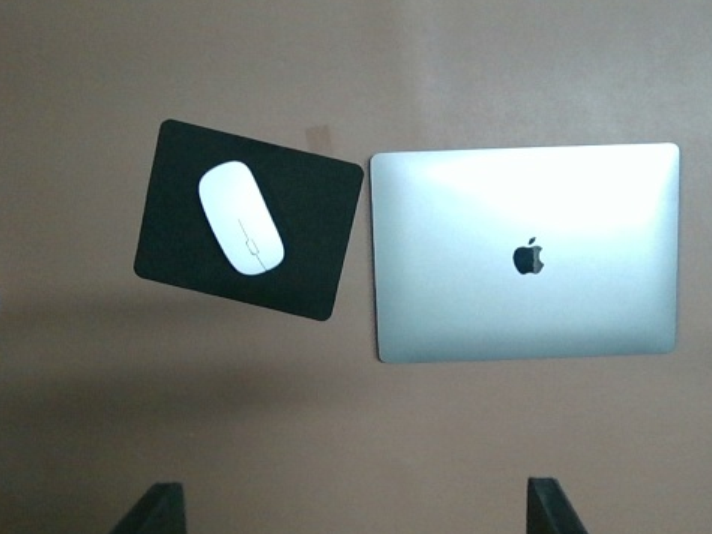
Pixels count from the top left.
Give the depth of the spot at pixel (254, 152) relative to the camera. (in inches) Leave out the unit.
22.9

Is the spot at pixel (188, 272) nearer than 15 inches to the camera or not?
no

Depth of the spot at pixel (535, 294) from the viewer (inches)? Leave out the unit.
22.6

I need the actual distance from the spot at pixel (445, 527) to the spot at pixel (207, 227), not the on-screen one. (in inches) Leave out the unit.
15.9

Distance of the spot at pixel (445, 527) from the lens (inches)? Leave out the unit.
24.2

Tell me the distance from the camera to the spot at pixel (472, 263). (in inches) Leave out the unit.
22.6

